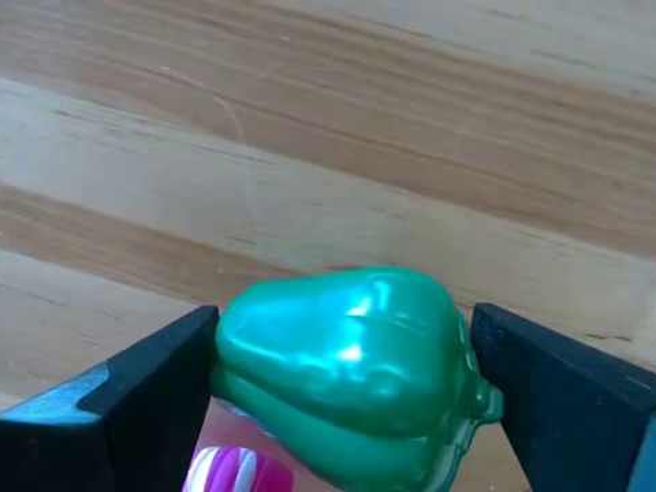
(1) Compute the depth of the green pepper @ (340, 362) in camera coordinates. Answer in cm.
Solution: about 7.9 cm
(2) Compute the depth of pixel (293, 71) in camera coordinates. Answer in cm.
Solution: about 10.1 cm
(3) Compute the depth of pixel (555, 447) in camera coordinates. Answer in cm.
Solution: about 7.8 cm
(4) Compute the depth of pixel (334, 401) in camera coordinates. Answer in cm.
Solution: about 7.8 cm
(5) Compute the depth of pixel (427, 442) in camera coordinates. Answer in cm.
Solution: about 7.9 cm
